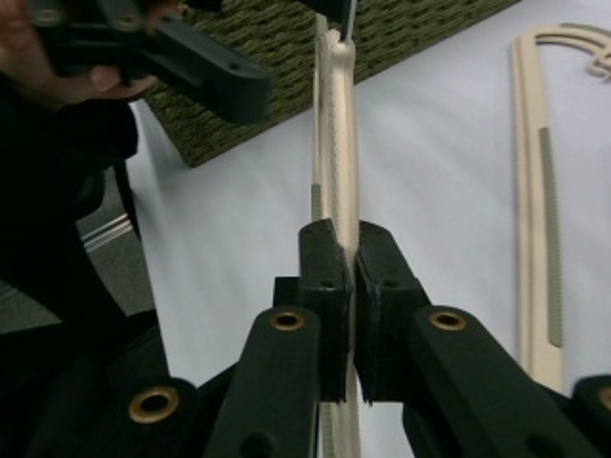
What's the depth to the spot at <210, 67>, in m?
approx. 0.120 m
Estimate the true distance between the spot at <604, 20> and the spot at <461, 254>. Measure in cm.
approx. 26.1 cm
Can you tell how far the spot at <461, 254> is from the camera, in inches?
approx. 9.3 in
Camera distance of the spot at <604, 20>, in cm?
approx. 33.6 cm
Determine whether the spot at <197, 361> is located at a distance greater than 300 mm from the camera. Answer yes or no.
no
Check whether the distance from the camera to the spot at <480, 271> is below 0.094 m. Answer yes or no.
no
